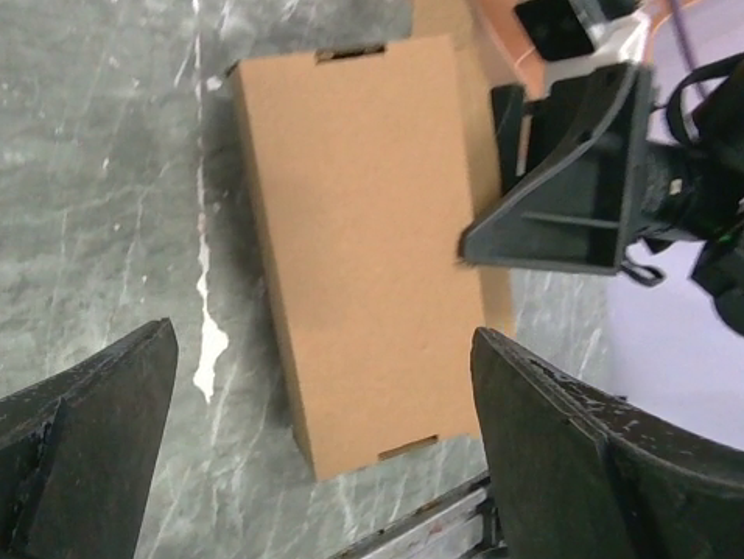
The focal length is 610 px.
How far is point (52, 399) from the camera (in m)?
0.094
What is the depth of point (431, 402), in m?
0.278
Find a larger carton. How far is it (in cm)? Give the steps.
Location: (366, 196)
Endpoints: (351, 52), (422, 444)
Span in pixels = √((422 - 351)² + (444 - 52)²) = 398 px
True span ≈ 17.6 cm
Depth = focal length · true span / span in pixels = 610 · 17.6 / 398 = 27.0 cm
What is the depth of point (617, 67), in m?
0.282
